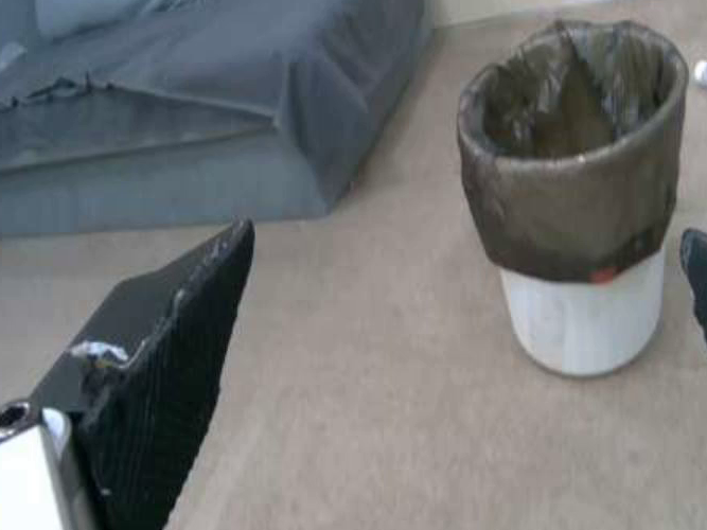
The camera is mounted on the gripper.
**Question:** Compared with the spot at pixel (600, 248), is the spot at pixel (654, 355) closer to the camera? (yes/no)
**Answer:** no

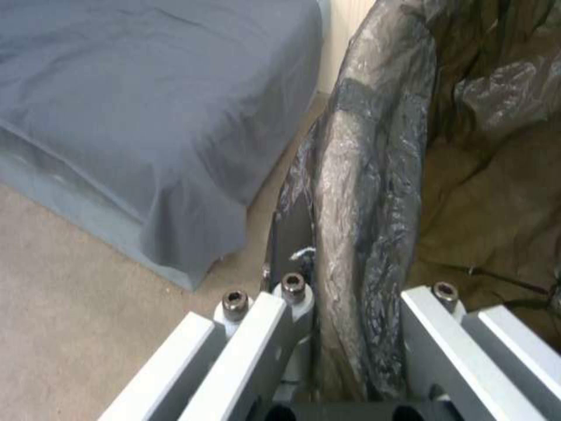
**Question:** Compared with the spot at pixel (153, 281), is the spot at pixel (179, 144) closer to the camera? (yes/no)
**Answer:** yes

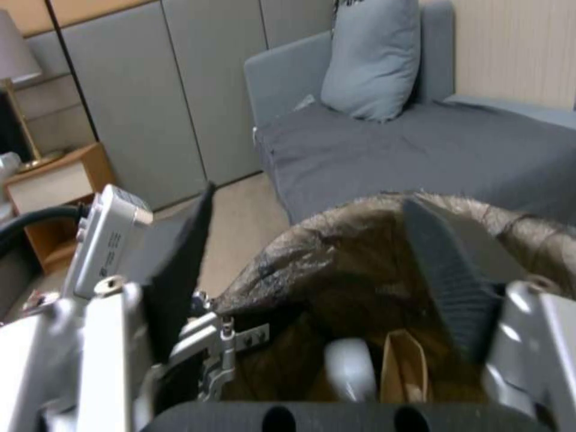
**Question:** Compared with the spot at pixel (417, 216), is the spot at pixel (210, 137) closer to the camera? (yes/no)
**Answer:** no

